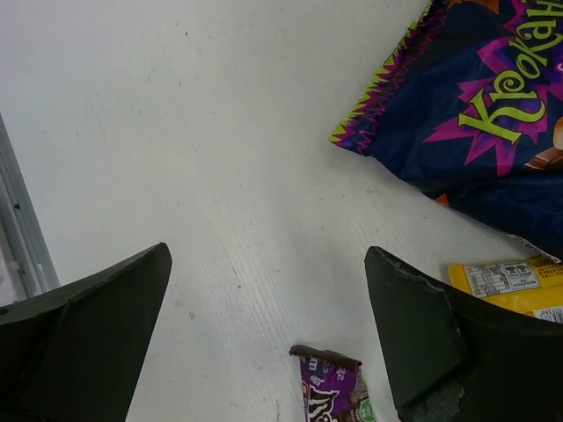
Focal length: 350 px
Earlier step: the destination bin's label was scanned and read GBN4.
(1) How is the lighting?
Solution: The lighting is rather dim, with soft shadows on the pale surface.
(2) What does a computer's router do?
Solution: Forwards data between networks
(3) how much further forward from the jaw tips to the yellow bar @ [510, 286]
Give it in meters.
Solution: 0.031 m.
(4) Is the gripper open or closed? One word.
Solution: Open
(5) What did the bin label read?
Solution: GBN4
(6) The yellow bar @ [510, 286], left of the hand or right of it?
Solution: Looks like right.
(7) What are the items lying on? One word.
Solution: Table
